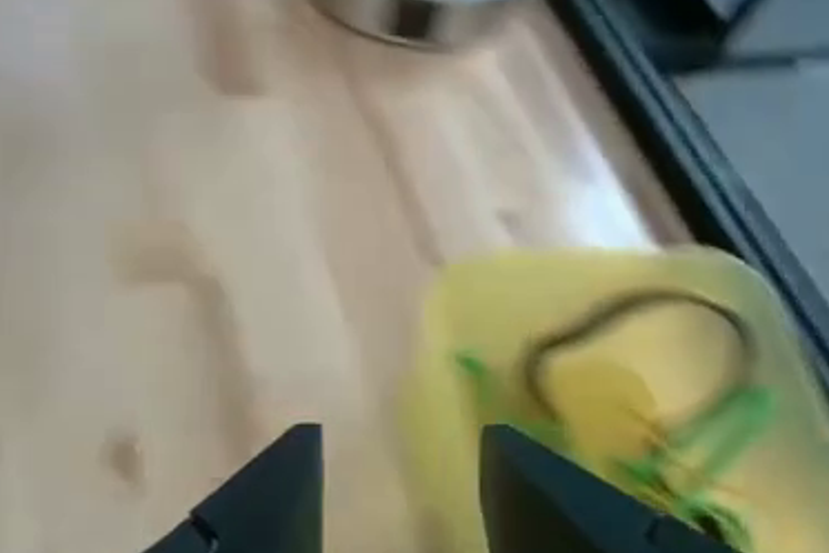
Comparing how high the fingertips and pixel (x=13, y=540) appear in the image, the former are higher.
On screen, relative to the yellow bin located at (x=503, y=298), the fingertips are lower.
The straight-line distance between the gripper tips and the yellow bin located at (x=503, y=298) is 0.152 m.
